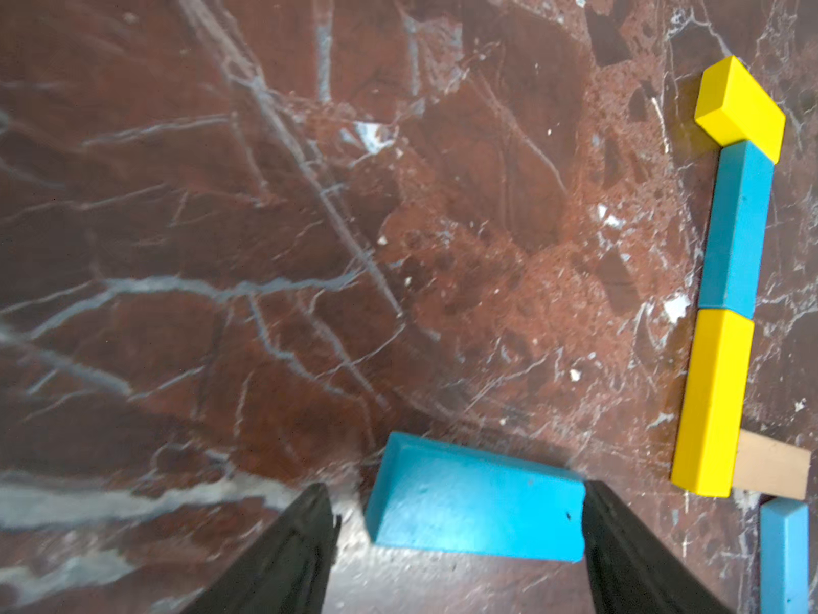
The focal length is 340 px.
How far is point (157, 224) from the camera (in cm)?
9.3
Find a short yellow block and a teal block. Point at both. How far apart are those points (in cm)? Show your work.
Short yellow block: pixel (739, 113), depth ≈ 18.5 cm
Teal block: pixel (782, 512), depth ≈ 21.9 cm
Gap across the image ≈ 22.8 cm
Depth gap = 21.9 - 18.5 = 3.4 cm
Distance = √(gap across the image² + depth gap²) = √(22.8² + 3.4²) = 23.1 cm
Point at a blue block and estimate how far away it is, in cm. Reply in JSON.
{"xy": [455, 500], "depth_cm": 11.5}
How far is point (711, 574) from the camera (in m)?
0.20
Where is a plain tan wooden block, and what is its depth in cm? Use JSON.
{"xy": [772, 463], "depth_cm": 20.6}
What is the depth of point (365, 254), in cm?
11.6
